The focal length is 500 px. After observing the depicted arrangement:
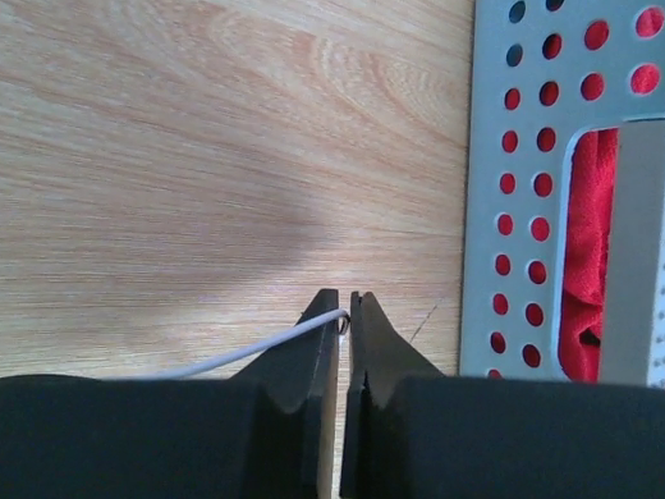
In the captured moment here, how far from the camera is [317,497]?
0.066 m

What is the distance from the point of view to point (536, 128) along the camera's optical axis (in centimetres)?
16.3

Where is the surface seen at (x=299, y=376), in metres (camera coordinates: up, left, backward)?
(-0.021, 0.005, -0.083)

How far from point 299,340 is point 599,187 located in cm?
11.6

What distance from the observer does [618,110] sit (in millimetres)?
134

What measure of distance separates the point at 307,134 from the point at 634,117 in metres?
0.091

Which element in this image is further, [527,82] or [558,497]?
[527,82]

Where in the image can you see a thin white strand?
(252, 349)

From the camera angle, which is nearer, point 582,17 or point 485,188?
point 582,17

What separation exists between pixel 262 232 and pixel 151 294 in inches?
1.45

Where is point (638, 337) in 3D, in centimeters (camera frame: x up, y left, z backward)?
(-2.3, -8.0, -12.8)

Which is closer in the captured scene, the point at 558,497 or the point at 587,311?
the point at 558,497

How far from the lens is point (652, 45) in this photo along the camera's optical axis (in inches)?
4.83

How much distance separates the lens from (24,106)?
11.7 centimetres

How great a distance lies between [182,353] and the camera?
145mm

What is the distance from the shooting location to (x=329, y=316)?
11.7 cm

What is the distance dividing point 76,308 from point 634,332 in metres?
0.145

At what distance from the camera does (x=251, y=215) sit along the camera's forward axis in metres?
0.151
